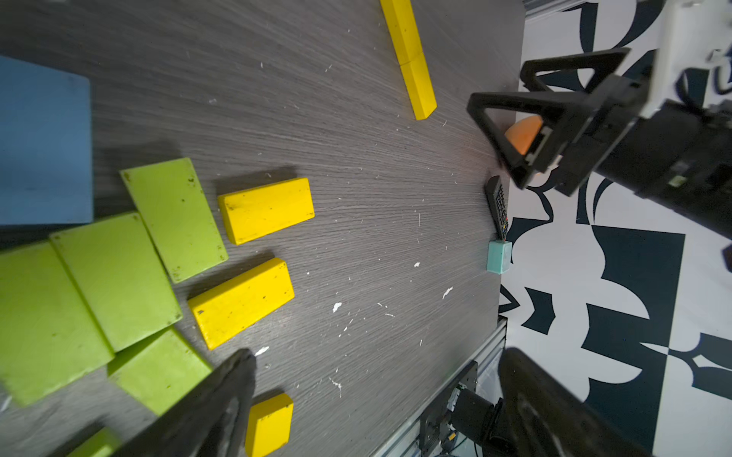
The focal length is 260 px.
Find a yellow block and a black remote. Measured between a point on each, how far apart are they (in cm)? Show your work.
Yellow block: at (263, 210), depth ~ 17.2 cm
Black remote: at (494, 187), depth ~ 48.2 cm
Offset across the image ~ 30.7 cm
Depth offset = 48.2 - 17.2 = 31.0 cm
Straight-line distance = sqrt(offset across the image**2 + depth offset**2) = sqrt(30.7**2 + 31.0**2) = 43.6 cm
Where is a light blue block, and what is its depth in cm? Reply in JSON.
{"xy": [499, 248], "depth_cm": 52.9}
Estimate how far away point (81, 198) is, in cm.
11.3
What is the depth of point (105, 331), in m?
0.123
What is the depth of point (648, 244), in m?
0.501
